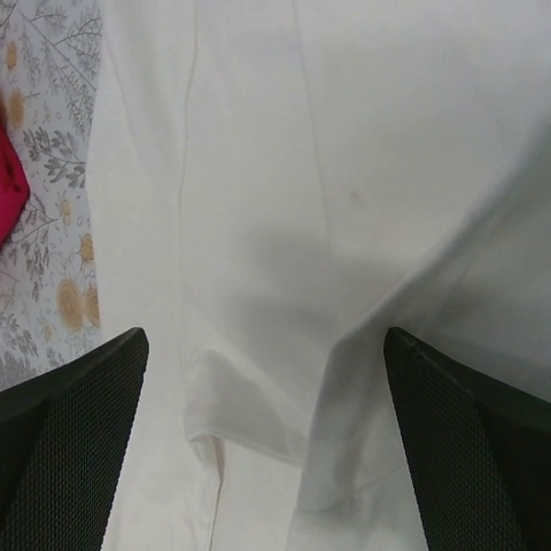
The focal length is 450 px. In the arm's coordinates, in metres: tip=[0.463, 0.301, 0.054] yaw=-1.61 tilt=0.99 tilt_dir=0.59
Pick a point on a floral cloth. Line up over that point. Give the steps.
Floral cloth: at (32, 320)
Spot straight below the gripper: (328, 320)
Gap right in the image ≈ -0.299 m
Gap up in the image ≈ -0.047 m
Image right, in the arm's axes = (cos(yaw), sin(yaw)) = (cos(-1.61), sin(-1.61)) = (-0.039, -0.999)
Image up, in the arm's axes = (-sin(yaw), cos(yaw)) = (0.999, -0.039)
Move = gap right × image right + gap up × image up = -0.299 × (-0.039, -0.999) + (-0.047) × (0.999, -0.039) = (-0.035, 0.301) m
Target = tip + move = (0.463, 0.301) + (-0.035, 0.301) = (0.428, 0.602) m
Distance to move = √((-0.035)² + 0.301²) = 0.303 m
Lined up to begin with (within 0.02 m)? 0.303 ≥ 0.02, so no
